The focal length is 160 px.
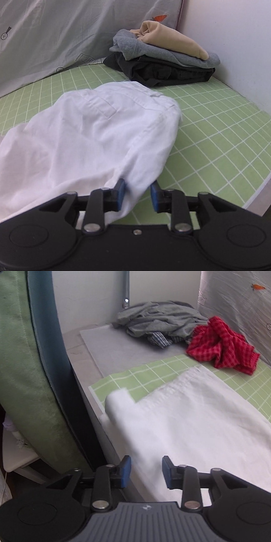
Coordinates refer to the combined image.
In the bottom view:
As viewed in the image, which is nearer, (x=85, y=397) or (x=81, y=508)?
(x=81, y=508)

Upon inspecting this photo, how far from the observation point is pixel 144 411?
0.255 meters

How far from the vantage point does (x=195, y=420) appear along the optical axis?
9.89 inches

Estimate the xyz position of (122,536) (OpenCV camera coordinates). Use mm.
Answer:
(-5, 44, 39)

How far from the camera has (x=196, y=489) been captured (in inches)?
2.60

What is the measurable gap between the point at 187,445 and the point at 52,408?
1.066 ft

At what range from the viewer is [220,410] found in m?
0.262

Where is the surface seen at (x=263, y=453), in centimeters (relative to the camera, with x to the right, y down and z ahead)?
(22.3, 7.5, 19.5)

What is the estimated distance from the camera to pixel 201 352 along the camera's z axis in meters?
0.384

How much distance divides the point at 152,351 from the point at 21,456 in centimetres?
61.5

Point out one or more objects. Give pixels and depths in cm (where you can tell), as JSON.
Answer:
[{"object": "worktop", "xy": [96, 354], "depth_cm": 38.5}, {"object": "grey printed sheet", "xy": [261, 312]}]

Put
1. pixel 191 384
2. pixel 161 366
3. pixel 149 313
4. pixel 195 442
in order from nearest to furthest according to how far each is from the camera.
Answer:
pixel 195 442, pixel 191 384, pixel 161 366, pixel 149 313

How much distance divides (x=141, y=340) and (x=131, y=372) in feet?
0.557

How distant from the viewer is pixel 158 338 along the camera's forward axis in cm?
39.0

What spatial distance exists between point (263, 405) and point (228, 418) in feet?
0.581

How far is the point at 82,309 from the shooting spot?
0.464 m

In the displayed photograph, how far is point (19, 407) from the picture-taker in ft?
0.937

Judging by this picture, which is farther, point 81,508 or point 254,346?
point 254,346
